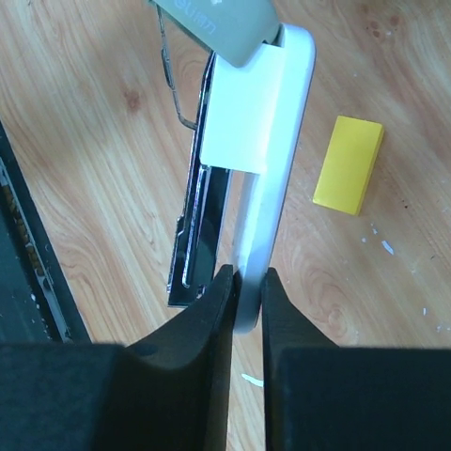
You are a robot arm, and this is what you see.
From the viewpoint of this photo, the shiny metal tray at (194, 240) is 13.3 cm away.
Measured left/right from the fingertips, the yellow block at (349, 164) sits 5.0 cm to the right.
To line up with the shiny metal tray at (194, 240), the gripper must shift left.
